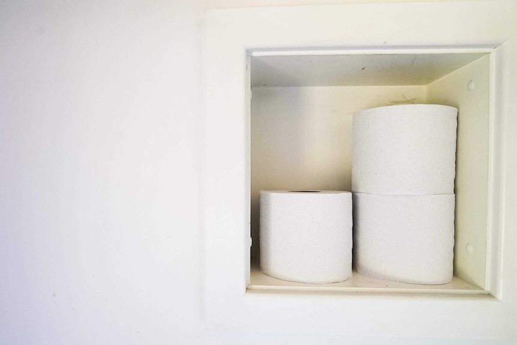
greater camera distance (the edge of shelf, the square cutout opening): The square cutout opening.
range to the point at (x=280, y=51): 37.6 centimeters.
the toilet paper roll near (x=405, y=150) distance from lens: 38.5 centimeters.
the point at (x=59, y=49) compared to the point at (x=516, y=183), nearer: The point at (x=516, y=183).
